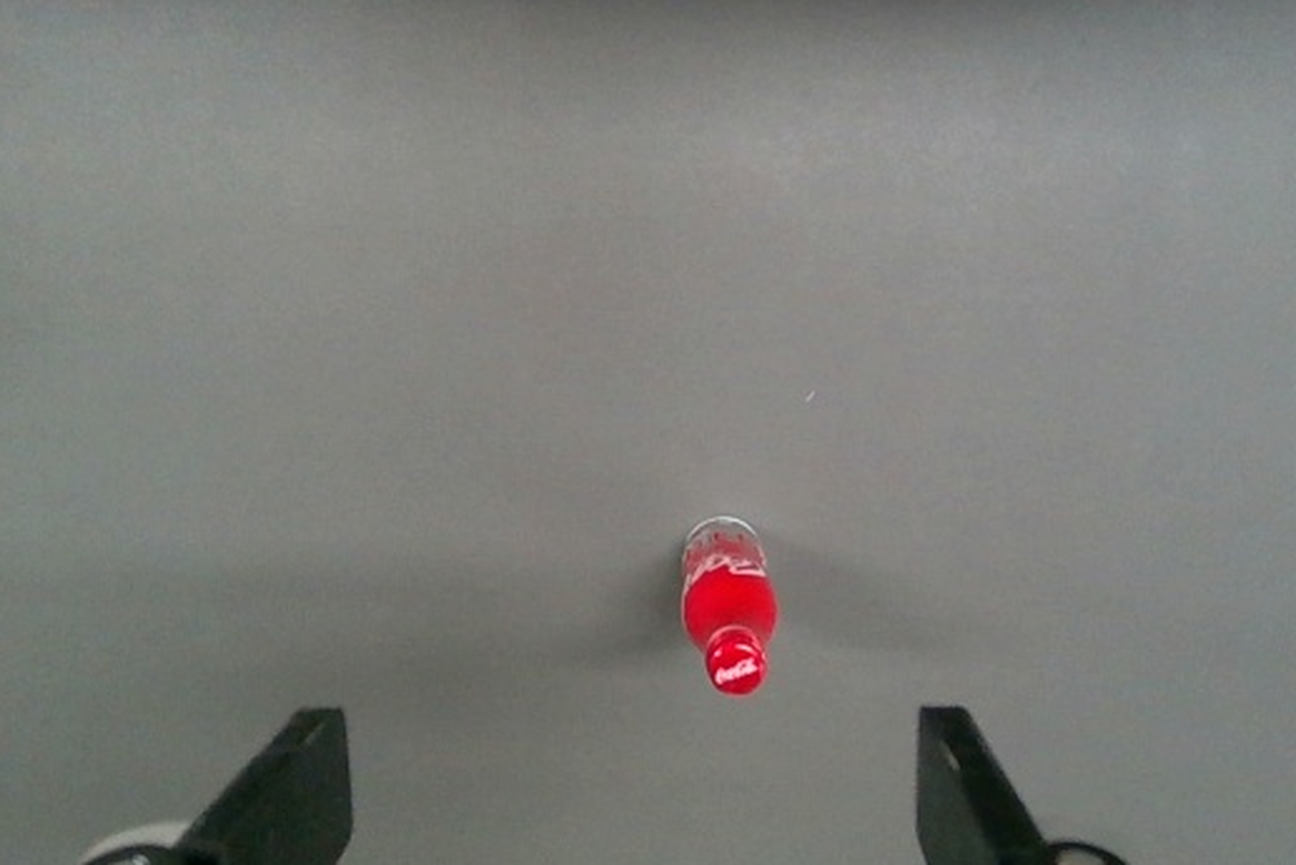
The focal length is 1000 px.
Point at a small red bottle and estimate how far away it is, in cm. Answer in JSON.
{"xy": [730, 605], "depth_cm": 55.4}
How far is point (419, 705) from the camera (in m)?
0.658
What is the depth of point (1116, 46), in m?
0.594
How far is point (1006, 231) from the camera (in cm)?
61.1
